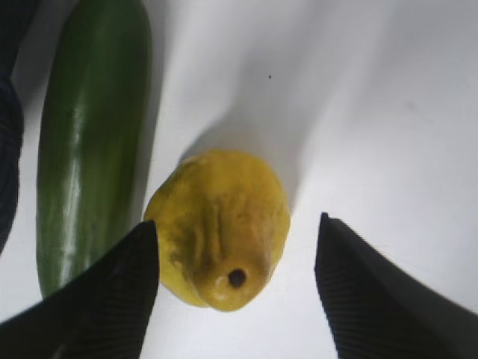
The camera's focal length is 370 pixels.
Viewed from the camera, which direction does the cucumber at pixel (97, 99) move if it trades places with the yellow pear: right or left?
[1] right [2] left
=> 1
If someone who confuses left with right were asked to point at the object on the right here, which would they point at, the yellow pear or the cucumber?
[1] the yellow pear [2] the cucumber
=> 2
